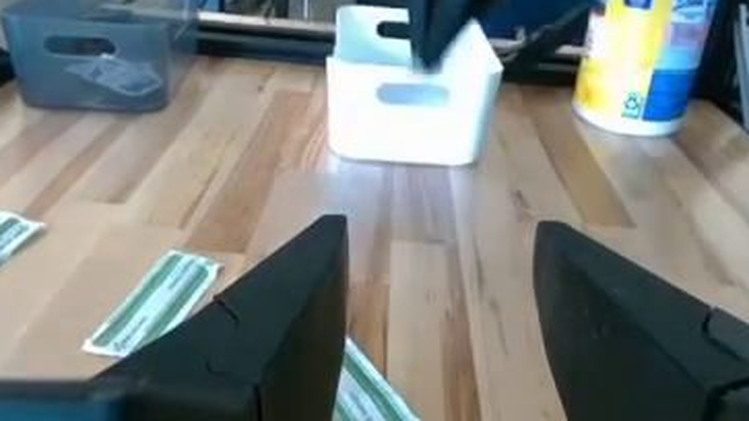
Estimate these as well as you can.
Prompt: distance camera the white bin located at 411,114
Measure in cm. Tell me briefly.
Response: Approximately 52 cm.

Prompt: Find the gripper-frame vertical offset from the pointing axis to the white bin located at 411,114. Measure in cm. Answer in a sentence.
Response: You'd move 11 cm down.

